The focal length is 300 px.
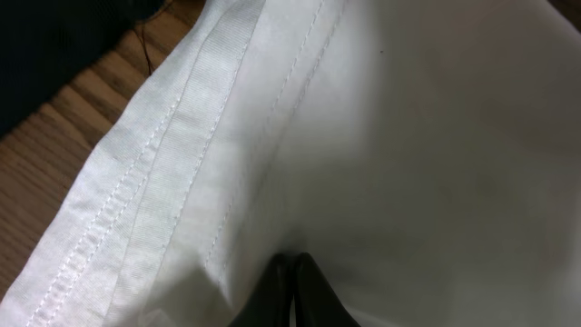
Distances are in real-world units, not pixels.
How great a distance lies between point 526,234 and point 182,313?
115 mm

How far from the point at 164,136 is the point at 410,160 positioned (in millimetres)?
79

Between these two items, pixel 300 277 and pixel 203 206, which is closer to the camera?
pixel 300 277

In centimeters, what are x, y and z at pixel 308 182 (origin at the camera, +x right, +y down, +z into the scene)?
(0.5, 0.6, 9.5)

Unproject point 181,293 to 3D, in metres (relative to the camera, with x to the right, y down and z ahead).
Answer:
(-0.038, 0.044, 0.100)

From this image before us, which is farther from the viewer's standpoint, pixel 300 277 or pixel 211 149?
pixel 211 149

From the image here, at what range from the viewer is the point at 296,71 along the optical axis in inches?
3.64

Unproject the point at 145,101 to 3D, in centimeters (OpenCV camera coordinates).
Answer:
(-4.8, -2.0, 9.6)

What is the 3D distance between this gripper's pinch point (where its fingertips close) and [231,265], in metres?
0.019

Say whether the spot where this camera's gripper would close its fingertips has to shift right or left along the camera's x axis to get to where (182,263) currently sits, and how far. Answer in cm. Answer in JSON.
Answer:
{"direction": "left", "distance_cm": 3.6}

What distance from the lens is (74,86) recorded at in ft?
0.318

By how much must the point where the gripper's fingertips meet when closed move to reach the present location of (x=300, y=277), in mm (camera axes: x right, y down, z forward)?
(3, -5, -21)

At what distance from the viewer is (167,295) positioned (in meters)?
0.100

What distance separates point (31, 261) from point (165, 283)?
0.162ft

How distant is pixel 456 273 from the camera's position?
94mm

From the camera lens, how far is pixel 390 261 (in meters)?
0.095

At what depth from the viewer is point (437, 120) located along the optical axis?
0.297ft

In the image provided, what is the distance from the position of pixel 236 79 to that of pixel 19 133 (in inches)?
3.04

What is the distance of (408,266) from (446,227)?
0.056ft

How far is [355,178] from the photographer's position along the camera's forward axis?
0.308 ft

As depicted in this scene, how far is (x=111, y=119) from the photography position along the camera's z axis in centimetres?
9.7

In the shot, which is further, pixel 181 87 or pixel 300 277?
pixel 181 87

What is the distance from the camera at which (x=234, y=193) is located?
0.096m

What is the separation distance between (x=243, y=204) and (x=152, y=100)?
0.045 m
